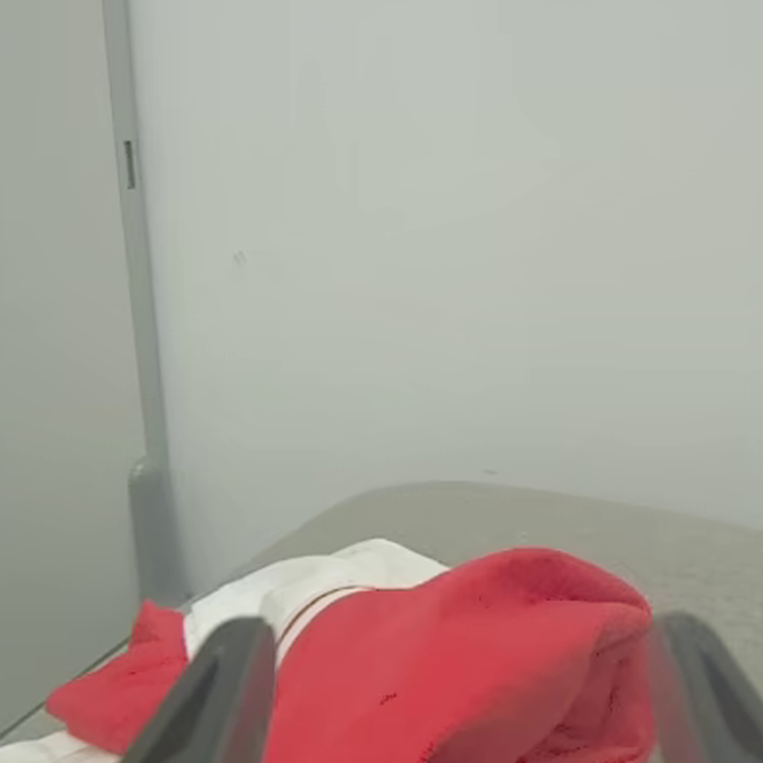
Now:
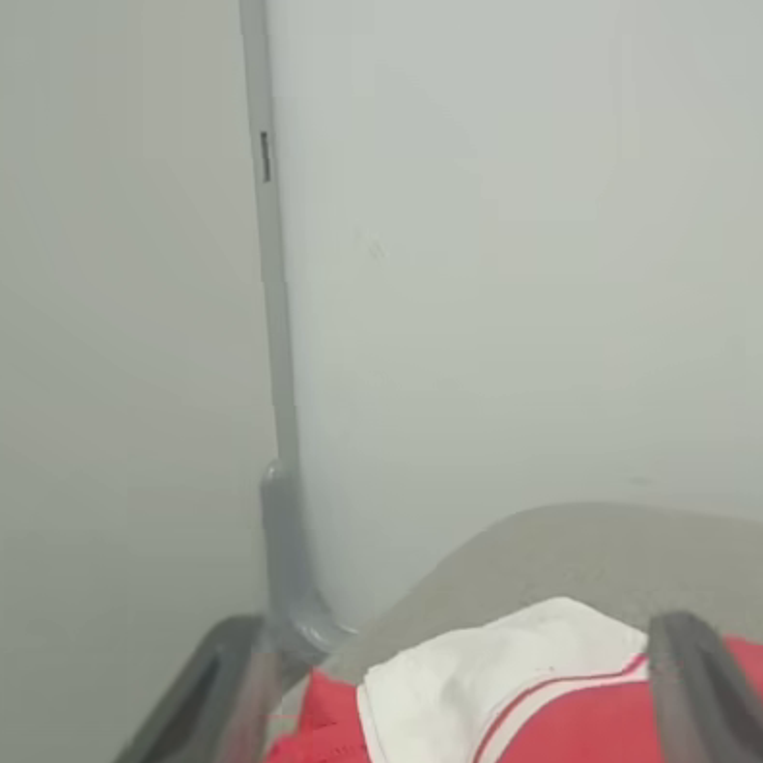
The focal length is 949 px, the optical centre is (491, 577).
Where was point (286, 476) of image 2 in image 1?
[155, 472]
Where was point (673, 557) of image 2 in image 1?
[494, 518]
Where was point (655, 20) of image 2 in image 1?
[487, 45]
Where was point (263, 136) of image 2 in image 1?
[128, 143]
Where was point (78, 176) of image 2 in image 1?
out of view
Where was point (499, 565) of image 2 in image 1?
[336, 526]
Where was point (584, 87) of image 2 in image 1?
[425, 105]
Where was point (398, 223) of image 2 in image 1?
[258, 227]
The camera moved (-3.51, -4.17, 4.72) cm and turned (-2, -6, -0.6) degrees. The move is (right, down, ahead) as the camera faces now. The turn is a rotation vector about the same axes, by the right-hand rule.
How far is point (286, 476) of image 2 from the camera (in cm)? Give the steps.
Same point in image 1: (155, 472)
Lens distortion: small
Without the rotation = (155, 472) rotated by (2, 6, 0.6) degrees = (263, 439)
Parallax in y = 439 - 476 = -37 px
Pixels from centre = 439 - 577 = -138 px
Depth = (focal length × move down - pixels from centre × move ahead) / parallax = (949 × (-4.17) - (-138) × 4.72) / (-37) = (-3957.33 - (-651.36)) / (-37) = -3305.97 / (-37) = 89.4 cm
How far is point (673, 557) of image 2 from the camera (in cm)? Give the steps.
Same point in image 1: (494, 518)
Lens distortion: small
Without the rotation = (494, 518) rotated by (2, 6, 0.6) degrees = (595, 485)
Parallax in x = 595 - 673 = -78 px
Pixels from centre = 595 - 491 = 104 px
Depth = (focal length × move right - pixels from centre × move ahead) / parallax = (949 × (-3.51) - 104 × 4.72) / (-78) = (-3330.99 - 490.88) / (-78) = -3821.87 / (-78) = 49.0 cm
